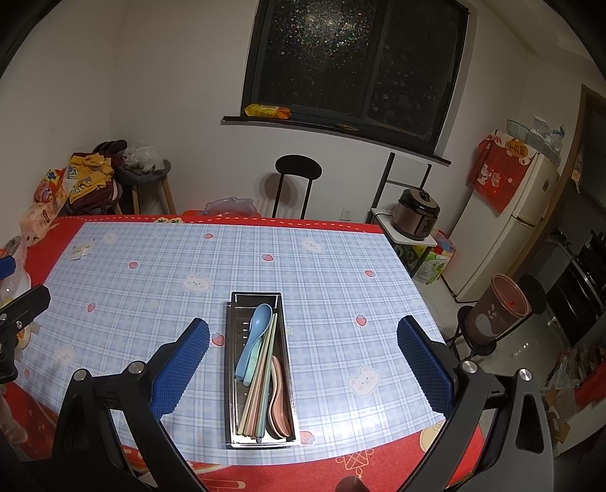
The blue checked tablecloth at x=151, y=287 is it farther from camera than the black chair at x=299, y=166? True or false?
False.
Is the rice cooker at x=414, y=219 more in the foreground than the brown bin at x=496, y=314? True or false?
False.
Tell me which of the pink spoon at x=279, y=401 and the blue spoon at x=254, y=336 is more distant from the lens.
The blue spoon.
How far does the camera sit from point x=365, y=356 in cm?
41.1 cm.
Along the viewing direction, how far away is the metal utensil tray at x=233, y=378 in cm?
30.4 cm.
